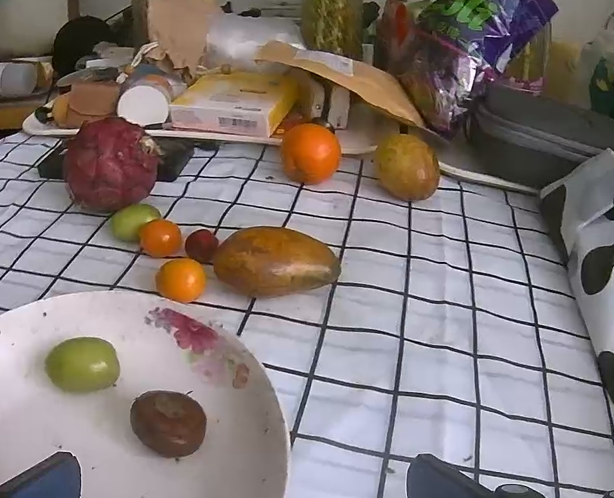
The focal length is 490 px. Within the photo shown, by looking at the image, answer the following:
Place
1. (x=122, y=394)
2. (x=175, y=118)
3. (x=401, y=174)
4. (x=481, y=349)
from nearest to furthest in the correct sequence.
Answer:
1. (x=122, y=394)
2. (x=481, y=349)
3. (x=401, y=174)
4. (x=175, y=118)

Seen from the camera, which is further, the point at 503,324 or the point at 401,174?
the point at 401,174

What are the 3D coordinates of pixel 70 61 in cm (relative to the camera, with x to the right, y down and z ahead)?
(-45.5, -39.9, 87.9)

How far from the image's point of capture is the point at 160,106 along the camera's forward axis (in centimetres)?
48.9

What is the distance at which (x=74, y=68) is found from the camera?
0.884m

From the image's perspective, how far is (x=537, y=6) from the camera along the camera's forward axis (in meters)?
0.445

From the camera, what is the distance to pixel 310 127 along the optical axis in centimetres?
42.0

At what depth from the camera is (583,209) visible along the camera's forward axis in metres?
0.357

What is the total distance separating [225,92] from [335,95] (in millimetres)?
117

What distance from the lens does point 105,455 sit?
0.680 feet

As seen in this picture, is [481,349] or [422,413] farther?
[481,349]

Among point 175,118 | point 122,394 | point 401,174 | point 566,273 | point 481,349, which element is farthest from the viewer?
point 175,118

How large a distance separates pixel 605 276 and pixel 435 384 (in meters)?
0.157

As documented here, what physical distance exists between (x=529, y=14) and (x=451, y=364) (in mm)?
395

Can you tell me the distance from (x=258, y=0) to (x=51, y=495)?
114.4cm

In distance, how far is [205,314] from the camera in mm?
300

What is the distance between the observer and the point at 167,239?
33.6 centimetres

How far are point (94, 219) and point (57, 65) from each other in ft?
2.352

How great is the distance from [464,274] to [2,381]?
0.305m

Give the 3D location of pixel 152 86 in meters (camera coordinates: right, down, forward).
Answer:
(-0.152, -0.172, 0.480)

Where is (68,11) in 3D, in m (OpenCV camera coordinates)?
(-0.506, -0.564, 0.949)

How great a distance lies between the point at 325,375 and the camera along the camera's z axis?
0.872ft

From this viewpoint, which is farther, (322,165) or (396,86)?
(396,86)
